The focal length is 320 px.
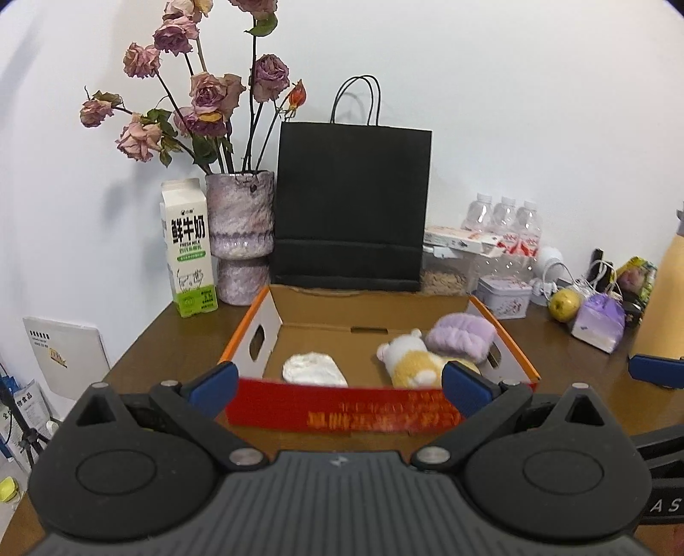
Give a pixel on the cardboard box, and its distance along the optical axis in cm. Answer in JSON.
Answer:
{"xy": [342, 410], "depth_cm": 28.4}

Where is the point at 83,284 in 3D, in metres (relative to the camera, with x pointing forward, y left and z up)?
(0.665, 0.703, 0.003)

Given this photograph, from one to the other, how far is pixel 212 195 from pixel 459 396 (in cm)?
49.8

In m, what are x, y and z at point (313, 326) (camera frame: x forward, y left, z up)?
(0.506, 0.043, -0.066)

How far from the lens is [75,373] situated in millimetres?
757

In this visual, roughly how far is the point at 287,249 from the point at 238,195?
12.5cm

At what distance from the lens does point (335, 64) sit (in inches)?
20.39

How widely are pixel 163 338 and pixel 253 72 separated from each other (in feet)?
1.382

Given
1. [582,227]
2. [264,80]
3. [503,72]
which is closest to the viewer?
[264,80]

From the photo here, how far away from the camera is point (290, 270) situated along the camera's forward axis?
1.811ft

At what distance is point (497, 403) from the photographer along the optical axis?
80 mm

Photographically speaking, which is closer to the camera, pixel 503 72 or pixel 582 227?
pixel 503 72

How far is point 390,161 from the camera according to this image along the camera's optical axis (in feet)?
1.598

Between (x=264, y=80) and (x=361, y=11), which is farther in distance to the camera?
(x=361, y=11)

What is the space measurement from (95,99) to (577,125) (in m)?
1.024

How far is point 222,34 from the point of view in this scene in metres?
0.476

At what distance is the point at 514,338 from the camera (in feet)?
1.624

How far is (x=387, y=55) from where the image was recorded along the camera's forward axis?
0.511 metres
